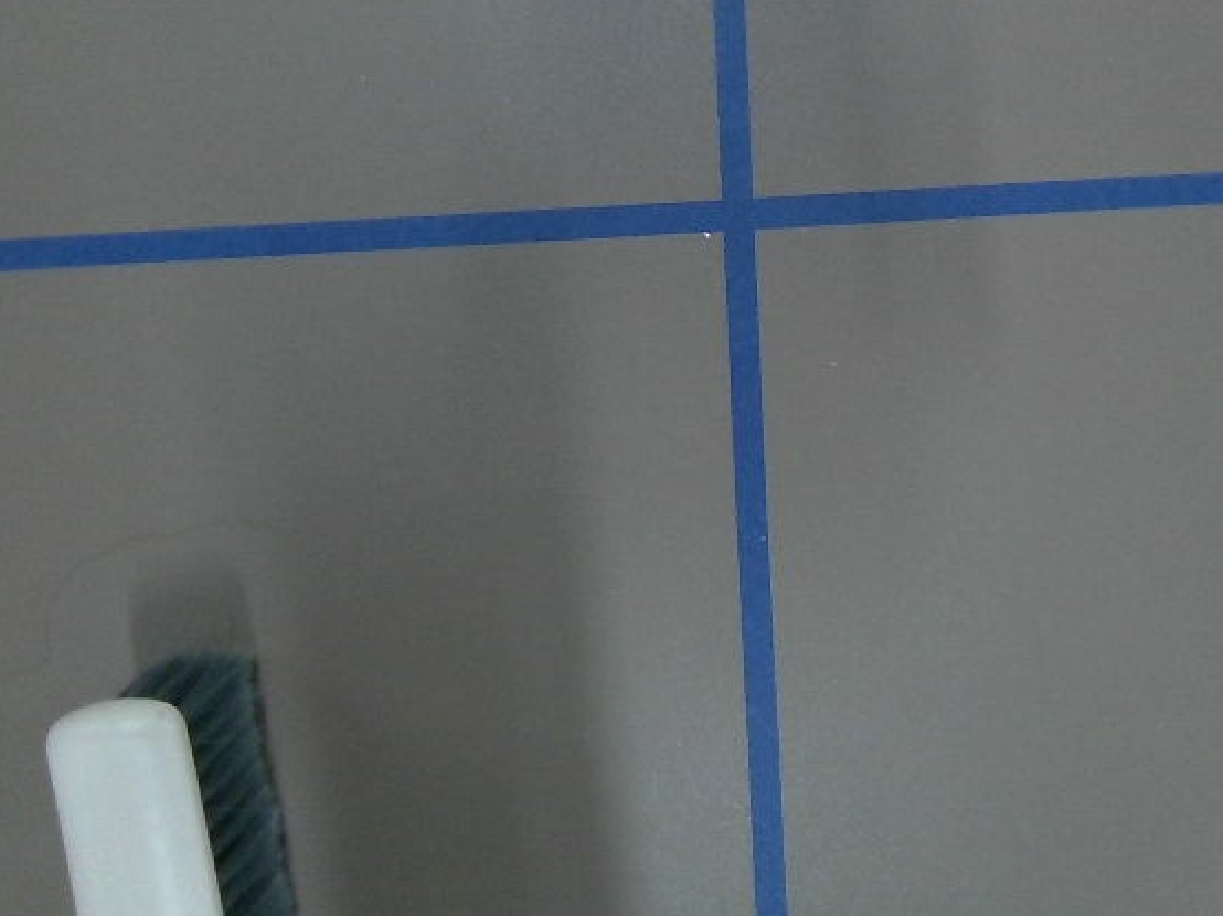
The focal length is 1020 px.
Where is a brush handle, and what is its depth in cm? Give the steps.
Position in the image: (118, 753)
Edge pixels: (66, 847), (203, 822)
Apparent size = √((203 − 66)² + (847 − 822)²) = 139 px
True size ≈ 3.5 cm
Distance from the camera = focal length × true size ÷ apparent size = 1020 × 3.5 ÷ 139 = 25.7 cm
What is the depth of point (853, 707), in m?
0.323
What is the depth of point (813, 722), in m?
0.324
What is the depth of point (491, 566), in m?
0.324
